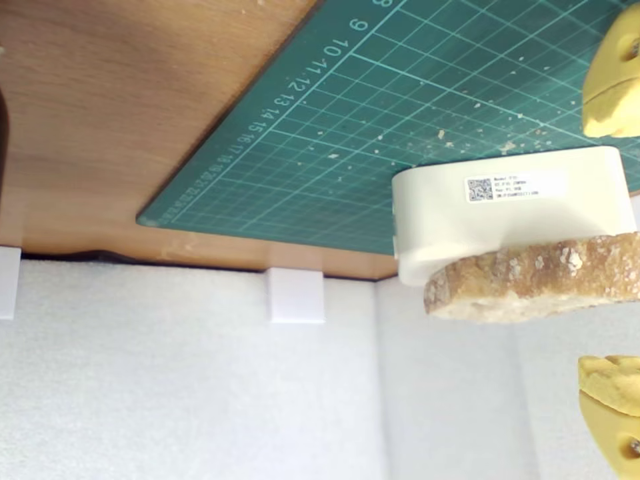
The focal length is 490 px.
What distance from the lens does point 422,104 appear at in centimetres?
25.1

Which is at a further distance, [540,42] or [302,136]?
[302,136]

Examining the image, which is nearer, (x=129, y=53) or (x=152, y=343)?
(x=129, y=53)

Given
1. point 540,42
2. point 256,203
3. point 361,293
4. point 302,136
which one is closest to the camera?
point 540,42

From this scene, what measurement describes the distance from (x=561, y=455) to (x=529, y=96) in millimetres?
352

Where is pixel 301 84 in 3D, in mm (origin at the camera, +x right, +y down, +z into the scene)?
(-9, -71, 229)

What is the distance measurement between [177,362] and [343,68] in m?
0.41

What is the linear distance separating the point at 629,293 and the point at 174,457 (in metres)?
0.44

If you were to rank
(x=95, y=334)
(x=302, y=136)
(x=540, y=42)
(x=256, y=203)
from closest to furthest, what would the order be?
(x=540, y=42), (x=302, y=136), (x=256, y=203), (x=95, y=334)

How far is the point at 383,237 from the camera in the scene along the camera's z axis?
0.48 metres

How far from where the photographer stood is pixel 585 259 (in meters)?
0.25

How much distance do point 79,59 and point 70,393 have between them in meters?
0.37

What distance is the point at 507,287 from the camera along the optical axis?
28.2 centimetres

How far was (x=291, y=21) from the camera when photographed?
0.19m

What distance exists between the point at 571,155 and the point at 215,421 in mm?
431

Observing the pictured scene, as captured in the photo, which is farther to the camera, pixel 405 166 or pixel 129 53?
pixel 405 166

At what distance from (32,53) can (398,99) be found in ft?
0.53

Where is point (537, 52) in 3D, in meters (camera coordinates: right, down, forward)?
(0.092, -0.079, 0.214)

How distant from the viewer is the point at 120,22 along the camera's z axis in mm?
190

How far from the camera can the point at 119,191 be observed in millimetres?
352

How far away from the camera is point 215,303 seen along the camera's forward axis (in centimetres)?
56.8

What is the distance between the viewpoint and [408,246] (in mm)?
318

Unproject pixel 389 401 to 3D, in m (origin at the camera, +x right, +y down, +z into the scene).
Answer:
(0.091, 0.214, 0.650)
